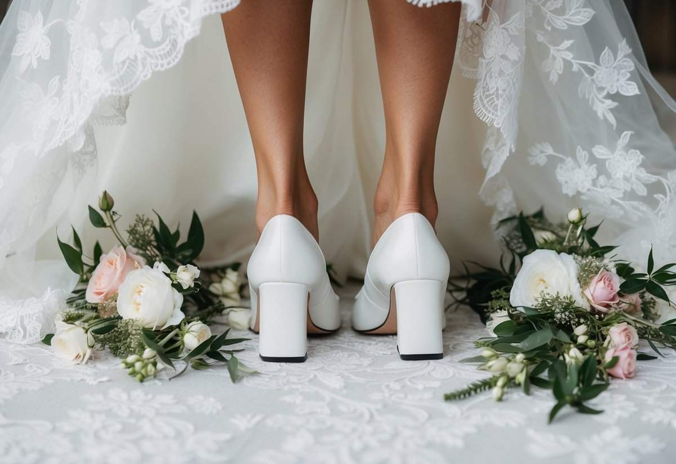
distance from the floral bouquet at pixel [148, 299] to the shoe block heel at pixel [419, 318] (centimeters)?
27.3
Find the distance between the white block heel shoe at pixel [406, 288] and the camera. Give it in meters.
0.969
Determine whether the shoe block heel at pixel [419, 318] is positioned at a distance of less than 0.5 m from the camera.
no
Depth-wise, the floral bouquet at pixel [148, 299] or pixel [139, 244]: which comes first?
floral bouquet at pixel [148, 299]
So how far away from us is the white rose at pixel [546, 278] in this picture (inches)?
39.2
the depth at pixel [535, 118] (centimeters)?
123.3
